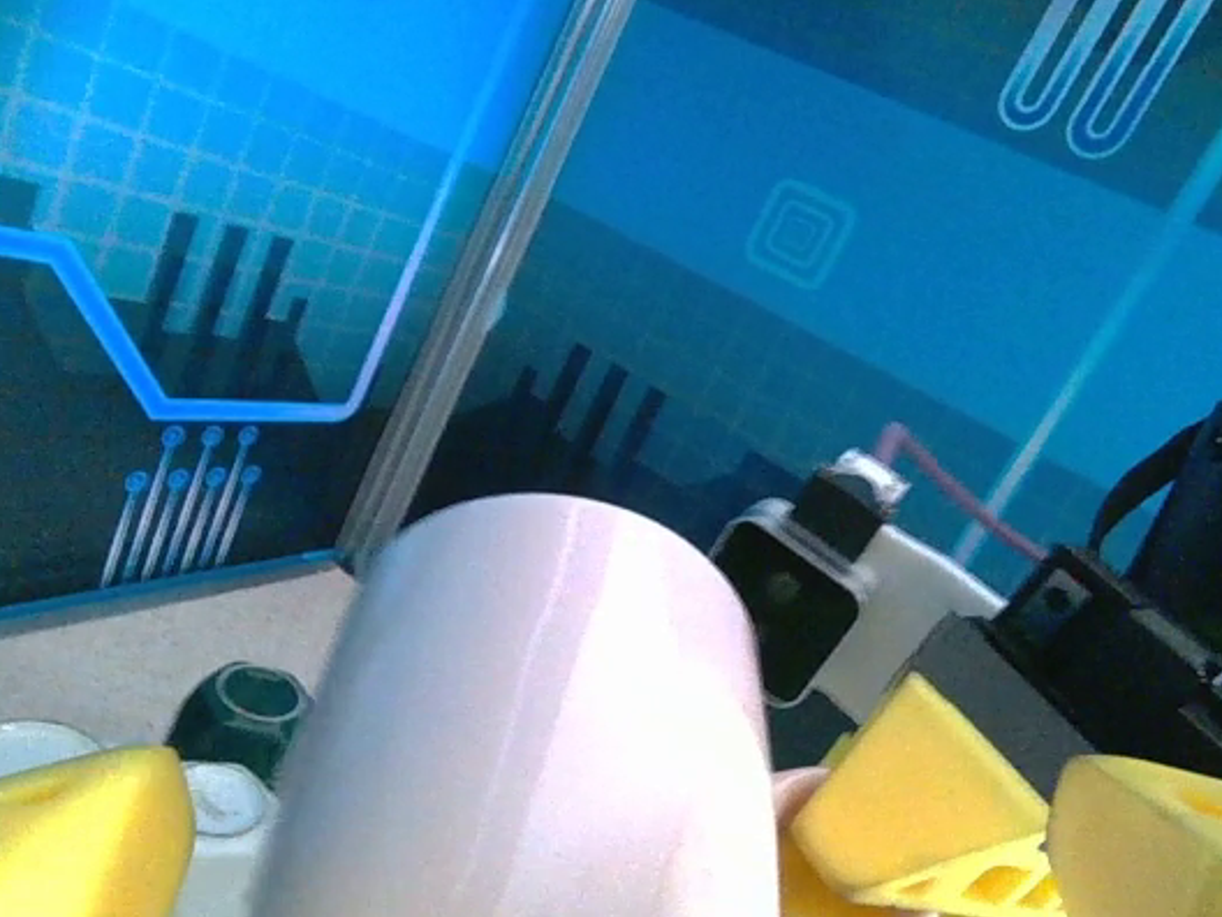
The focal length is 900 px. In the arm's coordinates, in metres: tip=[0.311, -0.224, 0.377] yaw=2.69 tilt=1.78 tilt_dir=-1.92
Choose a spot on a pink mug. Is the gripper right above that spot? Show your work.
Pink mug: at (535, 774)
Spot straight below the gripper: (561, 900)
Gap right in the picture ≈ -0.007 m
Gap up in the picture ≈ 0.012 m
Picture right, in the arm's axes = (cos(yaw), sin(yaw)) = (cos(2.69), sin(2.69)) = (-0.900, 0.436)
Picture up, in the arm's axes = (-sin(yaw), cos(yaw)) = (-0.436, -0.900)
Move = gap right × picture right + gap up × picture up = -0.007 × (-0.900, 0.436) + 0.012 × (-0.436, -0.900) = (0.001, -0.014) m
Goal = tip + move = (0.311, -0.224) + (0.001, -0.014) = (0.312, -0.238) m
Length of the move = √(0.001² + (-0.014)²) = 0.014 m
Lined up (within 0.02 m)? 0.014 < 0.02, so yes
